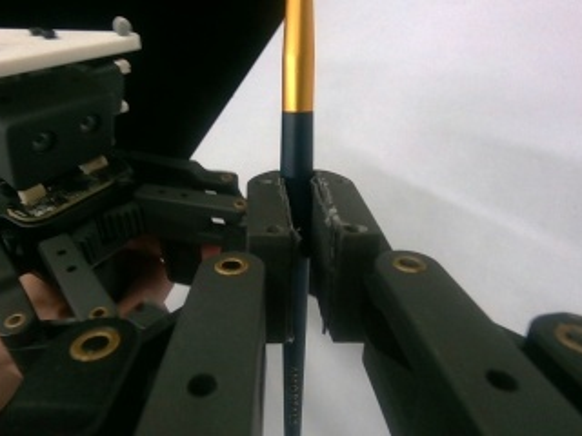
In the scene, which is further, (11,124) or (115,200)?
(115,200)

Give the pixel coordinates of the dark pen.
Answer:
(295,382)

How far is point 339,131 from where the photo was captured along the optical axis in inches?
11.04

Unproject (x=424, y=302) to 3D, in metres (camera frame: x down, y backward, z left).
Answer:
(0.014, -0.065, -0.022)

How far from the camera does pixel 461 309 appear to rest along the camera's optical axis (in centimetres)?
6.4

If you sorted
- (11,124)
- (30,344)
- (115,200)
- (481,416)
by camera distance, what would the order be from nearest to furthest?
(481,416), (30,344), (11,124), (115,200)

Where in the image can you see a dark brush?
(299,137)

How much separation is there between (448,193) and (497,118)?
1.71 inches

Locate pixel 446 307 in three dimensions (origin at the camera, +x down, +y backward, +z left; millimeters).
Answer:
(14, -64, -25)

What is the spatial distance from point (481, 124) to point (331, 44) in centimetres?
18.3

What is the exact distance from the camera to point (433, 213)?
198 millimetres

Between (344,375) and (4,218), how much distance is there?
160 millimetres

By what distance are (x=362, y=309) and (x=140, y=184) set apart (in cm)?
12.8

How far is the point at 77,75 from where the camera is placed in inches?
6.07

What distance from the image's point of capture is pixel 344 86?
0.30 meters

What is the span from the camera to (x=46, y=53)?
0.434ft

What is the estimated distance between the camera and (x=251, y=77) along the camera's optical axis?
0.43 metres

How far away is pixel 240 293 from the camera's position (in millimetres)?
66

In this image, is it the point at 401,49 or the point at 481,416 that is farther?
the point at 401,49
